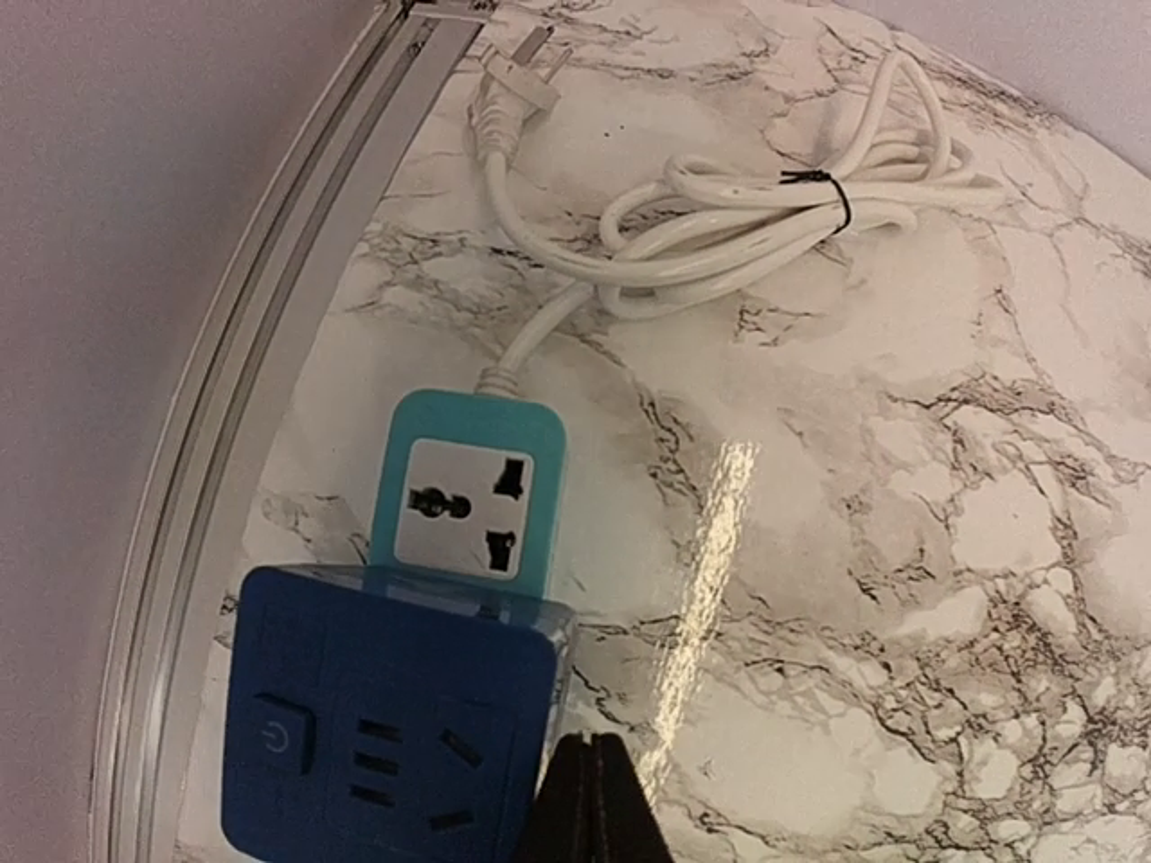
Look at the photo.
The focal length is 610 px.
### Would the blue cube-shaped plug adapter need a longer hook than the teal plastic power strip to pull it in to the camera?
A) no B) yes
A) no

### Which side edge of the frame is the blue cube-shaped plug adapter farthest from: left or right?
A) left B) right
B) right

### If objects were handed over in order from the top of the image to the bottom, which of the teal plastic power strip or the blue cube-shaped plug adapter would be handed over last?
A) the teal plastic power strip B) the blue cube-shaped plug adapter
B) the blue cube-shaped plug adapter

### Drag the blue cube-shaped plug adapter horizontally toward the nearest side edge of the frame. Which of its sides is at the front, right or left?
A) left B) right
A) left

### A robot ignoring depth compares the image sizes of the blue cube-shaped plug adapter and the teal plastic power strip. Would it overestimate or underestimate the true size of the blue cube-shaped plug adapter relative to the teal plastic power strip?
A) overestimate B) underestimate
A) overestimate

